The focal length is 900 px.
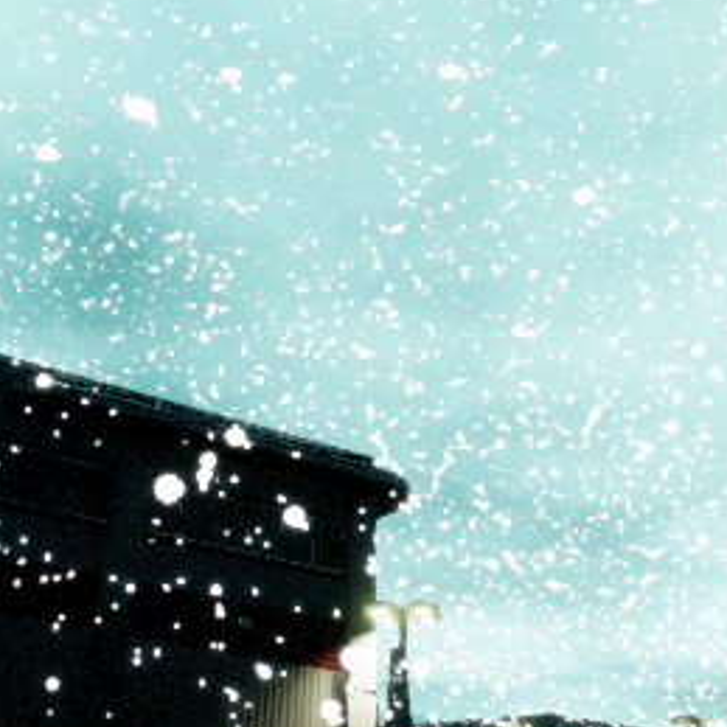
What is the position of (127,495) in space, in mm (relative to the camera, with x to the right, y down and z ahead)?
(-6945, 3897, 25051)

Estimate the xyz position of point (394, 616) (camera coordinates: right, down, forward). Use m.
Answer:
(0.67, 7.99, 28.56)

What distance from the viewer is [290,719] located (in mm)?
25690

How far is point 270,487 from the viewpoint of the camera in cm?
2826

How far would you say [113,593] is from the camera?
2373cm

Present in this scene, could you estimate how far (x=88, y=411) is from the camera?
79.4 ft

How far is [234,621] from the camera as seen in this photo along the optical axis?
2579 centimetres

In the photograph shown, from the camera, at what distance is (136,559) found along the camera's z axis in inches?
963

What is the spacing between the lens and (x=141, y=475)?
83.8ft

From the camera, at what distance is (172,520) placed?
2596cm

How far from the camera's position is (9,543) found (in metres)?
22.7
